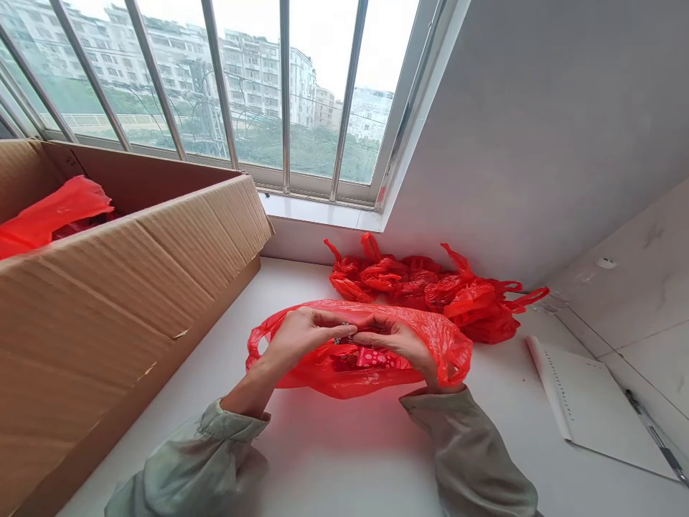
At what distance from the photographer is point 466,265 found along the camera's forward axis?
449 mm

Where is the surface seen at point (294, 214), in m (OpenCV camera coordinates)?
(-0.146, -0.176, 0.699)

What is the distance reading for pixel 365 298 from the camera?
1.608ft

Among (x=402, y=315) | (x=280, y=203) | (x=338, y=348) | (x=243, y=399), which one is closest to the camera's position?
(x=243, y=399)

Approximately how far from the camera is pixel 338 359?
37.8 centimetres

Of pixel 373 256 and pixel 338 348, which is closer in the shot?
pixel 338 348

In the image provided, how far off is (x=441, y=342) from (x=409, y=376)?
0.091 meters

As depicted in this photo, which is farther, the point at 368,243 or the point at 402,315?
the point at 368,243

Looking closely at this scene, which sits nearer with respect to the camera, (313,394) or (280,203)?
(313,394)

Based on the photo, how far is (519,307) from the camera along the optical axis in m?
0.390

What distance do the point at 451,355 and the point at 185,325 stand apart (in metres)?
0.324

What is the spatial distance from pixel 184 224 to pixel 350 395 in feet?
1.071

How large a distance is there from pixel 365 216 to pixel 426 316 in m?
0.400

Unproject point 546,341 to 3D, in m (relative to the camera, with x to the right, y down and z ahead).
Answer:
(0.543, 0.296, 0.549)

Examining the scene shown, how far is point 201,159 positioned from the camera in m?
0.673

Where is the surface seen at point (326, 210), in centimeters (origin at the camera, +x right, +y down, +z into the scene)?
(-4.9, -18.8, 67.2)

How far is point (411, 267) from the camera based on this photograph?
555 millimetres

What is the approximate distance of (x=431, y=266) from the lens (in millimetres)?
551

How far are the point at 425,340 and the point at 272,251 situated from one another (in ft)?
1.628

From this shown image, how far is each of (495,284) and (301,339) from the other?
46.2cm

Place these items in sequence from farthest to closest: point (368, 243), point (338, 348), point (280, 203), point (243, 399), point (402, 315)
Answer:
1. point (280, 203)
2. point (368, 243)
3. point (338, 348)
4. point (402, 315)
5. point (243, 399)

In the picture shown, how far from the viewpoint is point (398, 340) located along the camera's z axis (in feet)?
0.924

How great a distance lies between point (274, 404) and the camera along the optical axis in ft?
1.061
